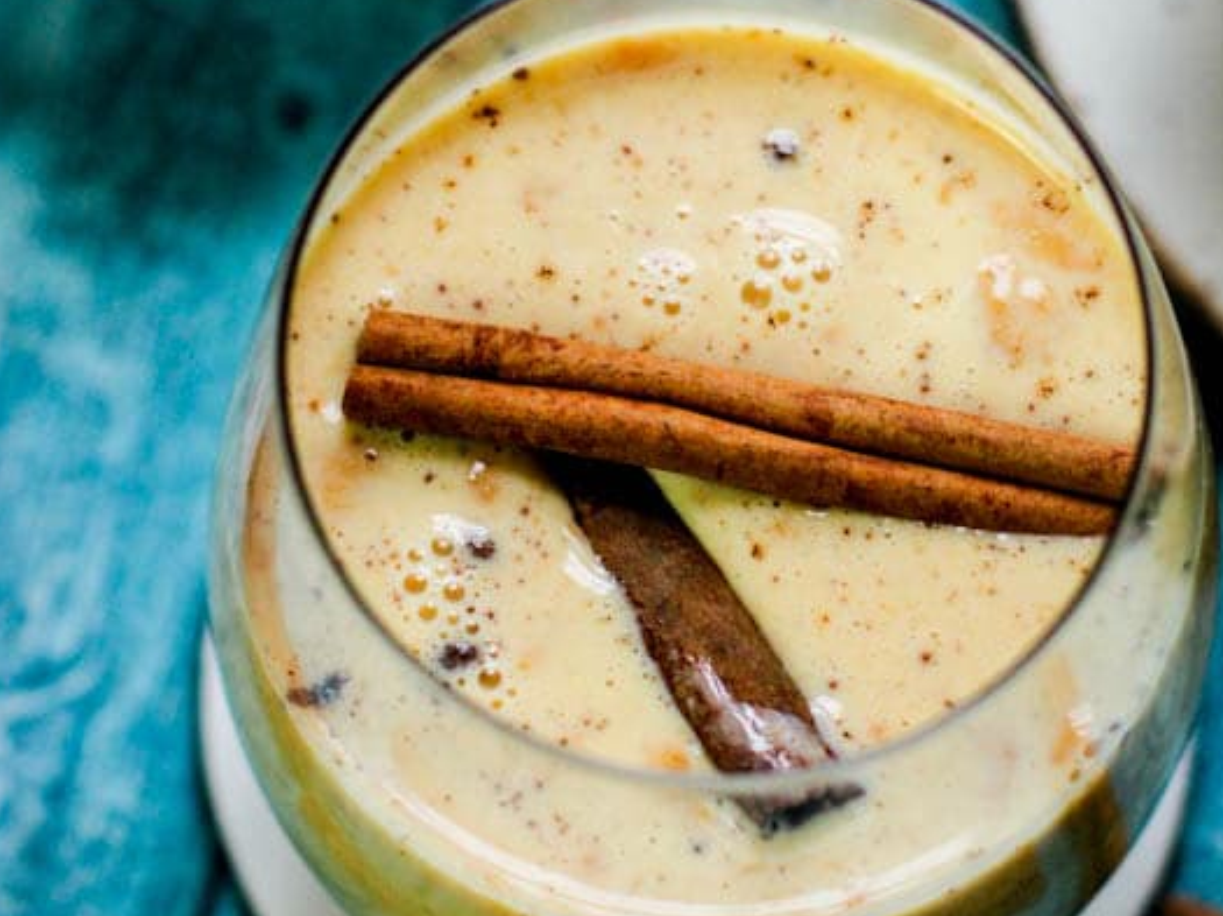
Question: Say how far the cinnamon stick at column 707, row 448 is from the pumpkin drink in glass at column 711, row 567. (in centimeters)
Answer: 1.1 centimeters.

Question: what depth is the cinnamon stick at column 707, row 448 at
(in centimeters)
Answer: 40.1 centimeters.

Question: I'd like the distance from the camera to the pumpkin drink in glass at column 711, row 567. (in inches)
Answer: 15.7 inches.

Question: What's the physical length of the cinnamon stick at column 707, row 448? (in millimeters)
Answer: 70 millimeters.

